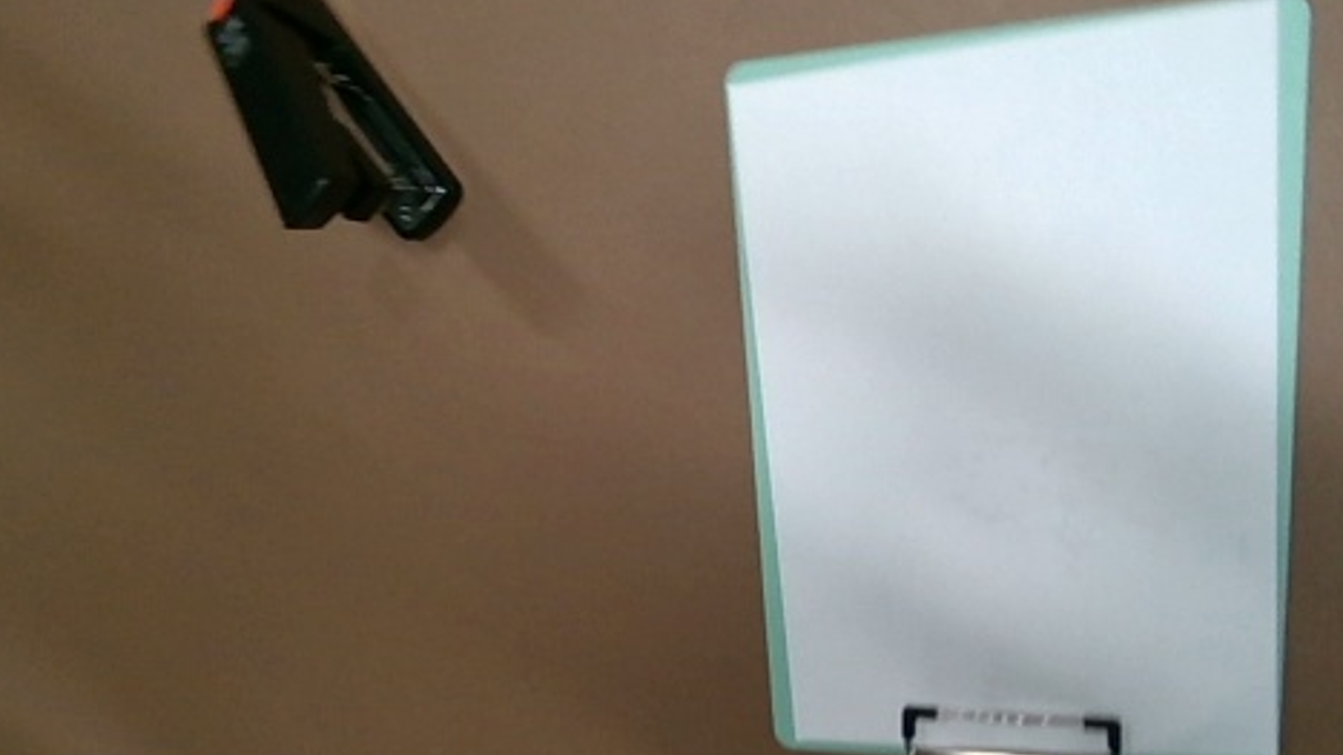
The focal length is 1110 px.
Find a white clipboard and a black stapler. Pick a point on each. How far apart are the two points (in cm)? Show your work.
White clipboard: pixel (1023, 233), depth ≈ 44.3 cm
Black stapler: pixel (291, 61), depth ≈ 47.5 cm
Gap in the image plane ≈ 31.8 cm
Depth gap = 47.5 - 44.3 = 3.2 cm
Total distance = sqrt(gap in the image plane^2 + depth gap^2) = sqrt(31.8^2 + 3.2^2) = 32.0 cm
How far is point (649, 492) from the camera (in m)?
0.530
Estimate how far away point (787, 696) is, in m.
0.531
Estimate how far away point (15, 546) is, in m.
0.687
